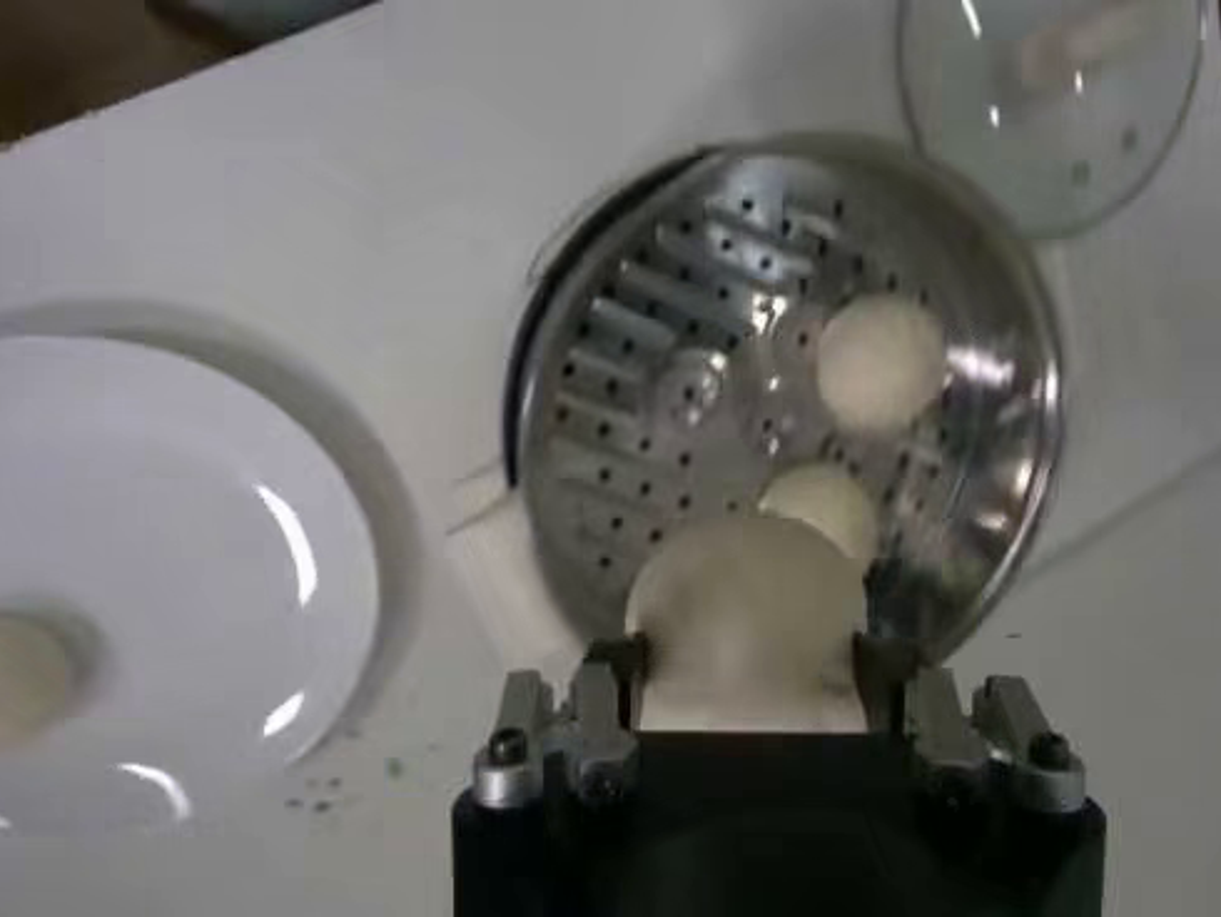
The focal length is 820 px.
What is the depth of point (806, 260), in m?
0.449
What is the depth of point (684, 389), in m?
0.443
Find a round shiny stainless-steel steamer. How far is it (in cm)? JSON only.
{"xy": [661, 412], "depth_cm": 44.2}
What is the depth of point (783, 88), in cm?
56.9
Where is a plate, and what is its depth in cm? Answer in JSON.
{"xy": [130, 504], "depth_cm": 49.3}
